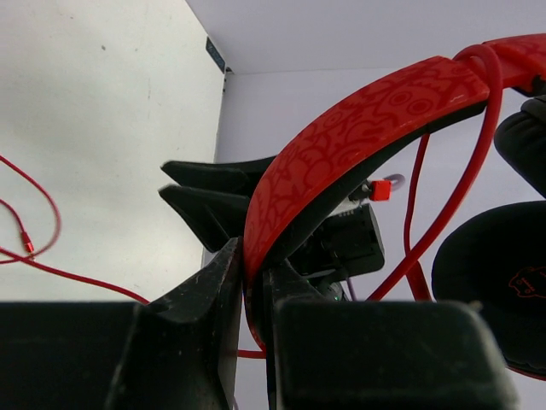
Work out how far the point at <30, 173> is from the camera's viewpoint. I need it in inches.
14.8

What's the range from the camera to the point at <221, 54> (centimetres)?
84.6

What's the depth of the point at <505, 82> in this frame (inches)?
3.7

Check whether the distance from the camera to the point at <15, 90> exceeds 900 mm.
no

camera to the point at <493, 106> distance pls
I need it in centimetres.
8.9

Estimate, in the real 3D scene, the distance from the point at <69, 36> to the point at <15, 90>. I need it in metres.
0.109

